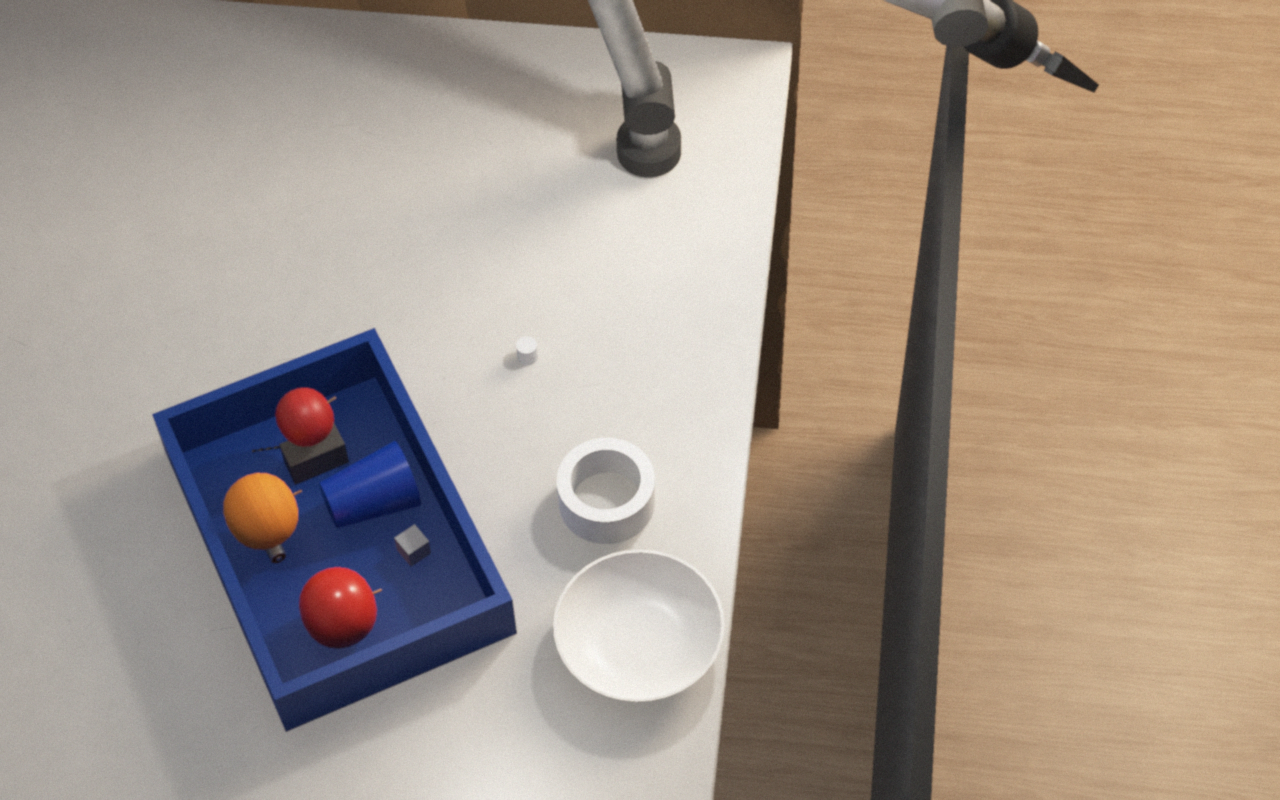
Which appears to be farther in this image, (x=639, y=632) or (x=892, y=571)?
(x=892, y=571)

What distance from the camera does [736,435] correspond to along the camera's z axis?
102.72 inches

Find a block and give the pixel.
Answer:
(412,545)

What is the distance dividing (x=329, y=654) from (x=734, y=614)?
112.5 centimetres

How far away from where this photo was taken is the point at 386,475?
8.212 ft

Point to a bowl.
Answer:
[638, 625]

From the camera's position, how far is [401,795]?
2379mm

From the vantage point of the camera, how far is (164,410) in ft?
8.371

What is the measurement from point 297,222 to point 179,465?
400 millimetres

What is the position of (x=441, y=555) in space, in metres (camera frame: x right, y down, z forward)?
(-0.213, 0.167, 2.528)

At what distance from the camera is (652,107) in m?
2.712

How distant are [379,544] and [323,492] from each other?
0.084 meters

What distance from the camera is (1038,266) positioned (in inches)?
150.77

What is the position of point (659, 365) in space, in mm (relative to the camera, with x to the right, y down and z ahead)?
(22, -39, 2663)

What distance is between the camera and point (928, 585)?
2344mm

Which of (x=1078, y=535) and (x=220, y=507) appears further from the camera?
(x=1078, y=535)

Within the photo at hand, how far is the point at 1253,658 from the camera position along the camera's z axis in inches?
135.13

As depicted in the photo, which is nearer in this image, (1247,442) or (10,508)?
(10,508)

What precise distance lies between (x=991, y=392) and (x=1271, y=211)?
0.603 metres
